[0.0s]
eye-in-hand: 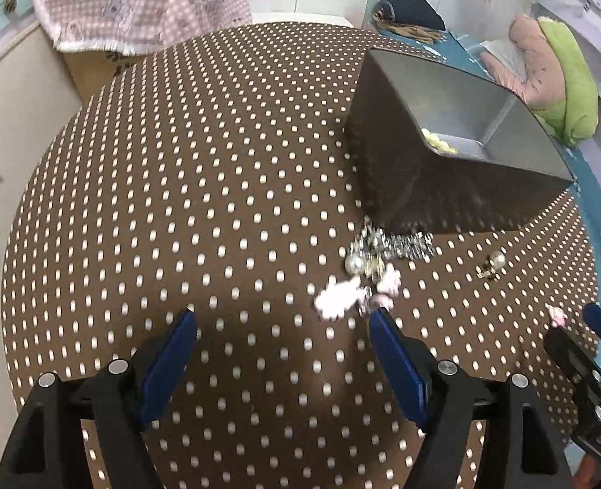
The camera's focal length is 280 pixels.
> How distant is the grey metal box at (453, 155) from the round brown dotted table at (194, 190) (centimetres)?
14 centimetres
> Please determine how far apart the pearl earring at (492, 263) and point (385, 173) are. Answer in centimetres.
10 centimetres
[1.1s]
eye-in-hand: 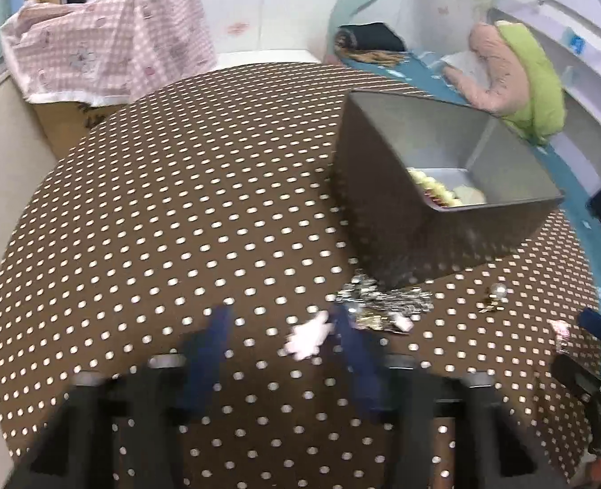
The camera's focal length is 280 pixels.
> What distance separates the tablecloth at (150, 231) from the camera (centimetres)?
15 centimetres
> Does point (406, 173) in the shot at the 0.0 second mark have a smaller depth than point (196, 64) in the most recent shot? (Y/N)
Y
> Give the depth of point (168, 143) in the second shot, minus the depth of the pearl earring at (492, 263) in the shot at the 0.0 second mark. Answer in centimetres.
5 centimetres
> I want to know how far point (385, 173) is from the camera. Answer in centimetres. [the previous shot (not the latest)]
13 centimetres
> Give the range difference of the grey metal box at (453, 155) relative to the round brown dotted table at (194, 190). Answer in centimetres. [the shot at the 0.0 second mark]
-6 centimetres
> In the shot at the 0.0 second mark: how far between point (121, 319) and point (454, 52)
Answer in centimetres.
165 centimetres
